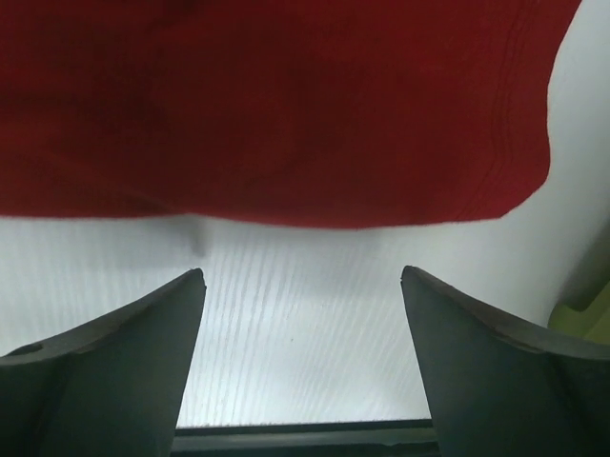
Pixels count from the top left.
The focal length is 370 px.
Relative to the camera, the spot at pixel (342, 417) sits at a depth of 23.2 cm.
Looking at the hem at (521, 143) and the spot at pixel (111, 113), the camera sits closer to the spot at pixel (111, 113).
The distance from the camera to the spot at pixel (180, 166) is 14.1 cm.
